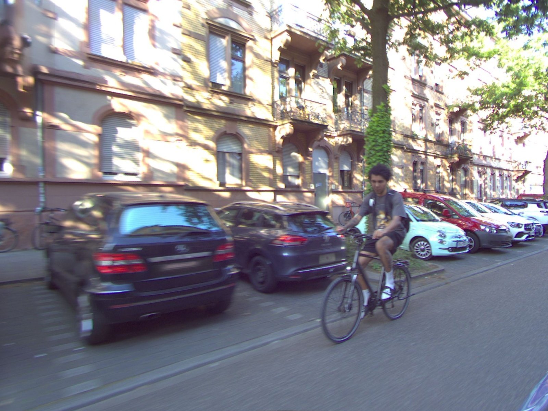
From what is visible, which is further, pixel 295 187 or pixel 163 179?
pixel 295 187

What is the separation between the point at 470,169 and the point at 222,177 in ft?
75.3

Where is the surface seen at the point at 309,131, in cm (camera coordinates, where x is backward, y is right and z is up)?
(-1570, 164, 332)

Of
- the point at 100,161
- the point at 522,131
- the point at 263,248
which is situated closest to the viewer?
the point at 263,248

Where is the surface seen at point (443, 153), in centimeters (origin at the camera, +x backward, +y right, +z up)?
(-2412, 1229, 362)

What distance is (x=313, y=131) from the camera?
15455 millimetres

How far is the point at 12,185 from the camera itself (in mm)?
9232

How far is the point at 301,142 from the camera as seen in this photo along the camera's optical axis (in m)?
15.6

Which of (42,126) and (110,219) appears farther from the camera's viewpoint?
(42,126)

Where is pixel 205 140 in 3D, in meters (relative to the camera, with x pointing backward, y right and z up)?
(-12.49, -2.51, 2.28)

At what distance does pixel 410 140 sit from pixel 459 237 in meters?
13.6

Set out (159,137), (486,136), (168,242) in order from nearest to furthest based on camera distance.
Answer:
(168,242) < (159,137) < (486,136)

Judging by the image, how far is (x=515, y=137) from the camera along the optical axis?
34125mm

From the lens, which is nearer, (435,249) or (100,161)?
(435,249)

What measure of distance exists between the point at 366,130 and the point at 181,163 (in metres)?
6.83

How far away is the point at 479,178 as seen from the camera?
28.1 meters

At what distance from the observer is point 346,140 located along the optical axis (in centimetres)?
1645

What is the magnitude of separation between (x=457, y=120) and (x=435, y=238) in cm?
2115

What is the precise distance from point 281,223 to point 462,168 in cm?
2589

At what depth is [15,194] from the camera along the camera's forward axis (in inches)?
364

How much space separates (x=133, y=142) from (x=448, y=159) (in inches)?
876

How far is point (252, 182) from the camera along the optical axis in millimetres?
13801

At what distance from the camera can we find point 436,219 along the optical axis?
9.17 metres
